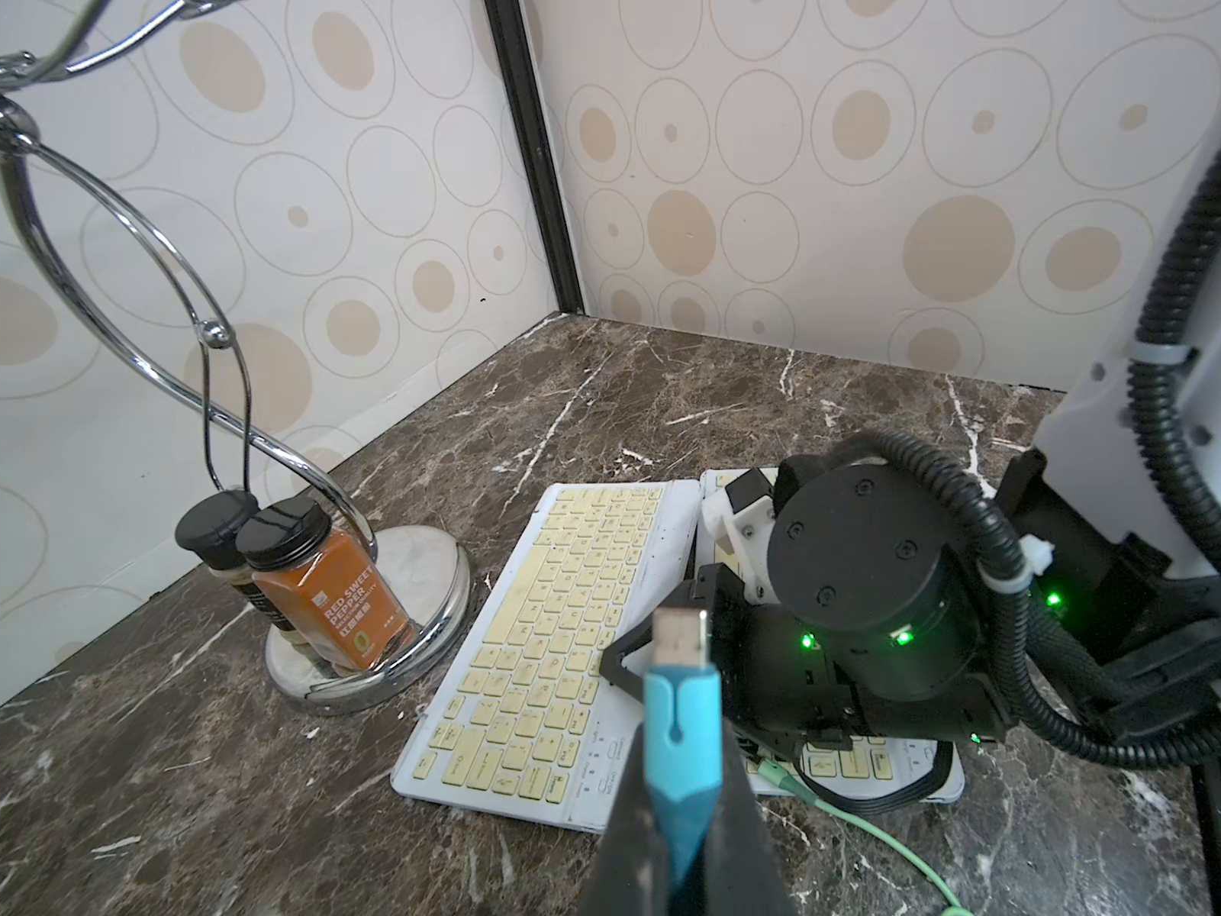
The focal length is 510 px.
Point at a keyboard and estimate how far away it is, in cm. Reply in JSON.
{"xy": [524, 733], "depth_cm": 31.0}
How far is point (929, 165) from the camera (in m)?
0.515
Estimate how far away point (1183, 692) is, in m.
0.159
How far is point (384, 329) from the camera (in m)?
0.605
